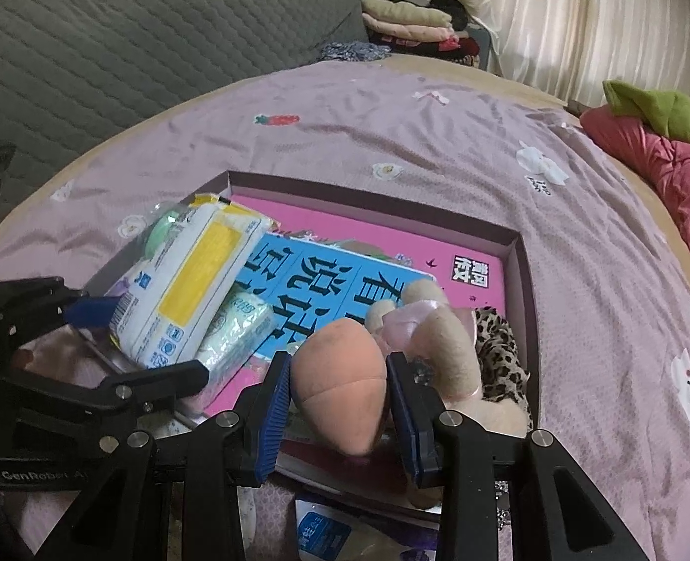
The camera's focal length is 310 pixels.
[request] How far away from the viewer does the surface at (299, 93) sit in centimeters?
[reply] Approximately 55.6 cm
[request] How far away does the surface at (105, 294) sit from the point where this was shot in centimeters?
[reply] Approximately 19.3 cm
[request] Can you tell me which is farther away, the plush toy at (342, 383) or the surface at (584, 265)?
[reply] The surface at (584, 265)
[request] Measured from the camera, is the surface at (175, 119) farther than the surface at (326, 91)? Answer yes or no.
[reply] No
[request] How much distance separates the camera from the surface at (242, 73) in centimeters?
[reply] Approximately 74.9 cm
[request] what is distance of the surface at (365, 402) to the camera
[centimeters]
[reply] Approximately 9.6 cm
